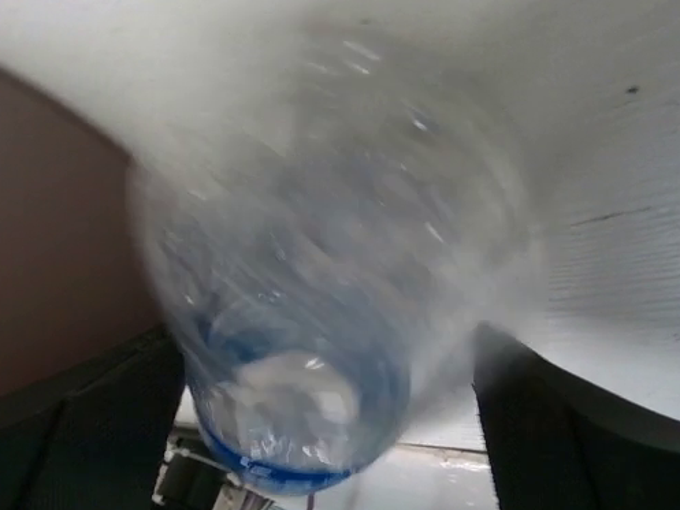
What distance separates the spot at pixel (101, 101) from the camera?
About 0.136 meters.
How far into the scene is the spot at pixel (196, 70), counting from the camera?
About 0.116 meters.
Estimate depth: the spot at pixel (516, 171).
About 0.109 meters.
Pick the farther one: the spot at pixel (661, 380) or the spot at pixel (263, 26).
The spot at pixel (661, 380).
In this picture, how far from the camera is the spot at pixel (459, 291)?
About 0.143 meters.
